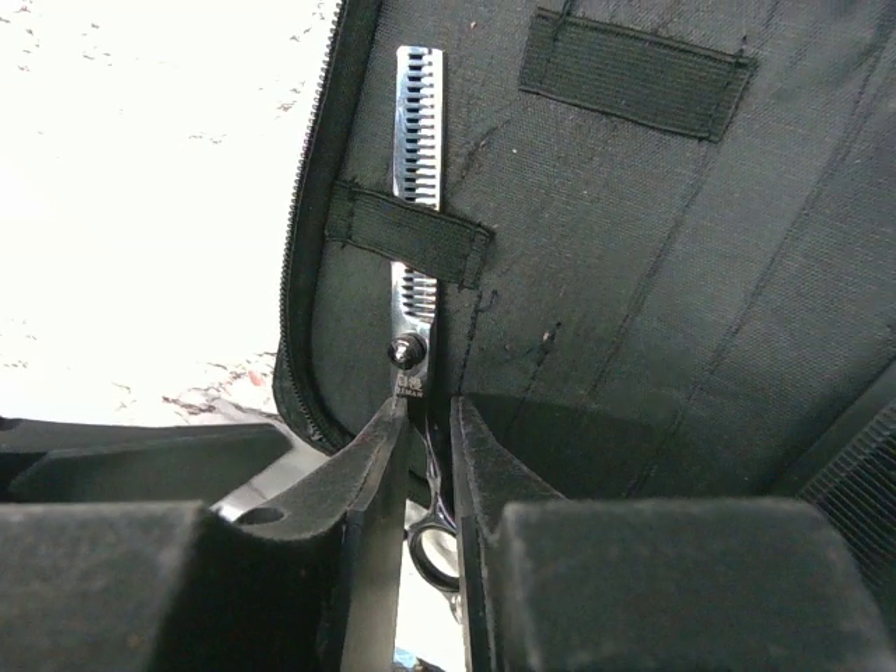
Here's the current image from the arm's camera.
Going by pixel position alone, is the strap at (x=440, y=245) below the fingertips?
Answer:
no
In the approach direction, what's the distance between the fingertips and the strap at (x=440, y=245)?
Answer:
about 0.025 metres
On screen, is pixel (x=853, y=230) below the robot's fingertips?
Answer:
no
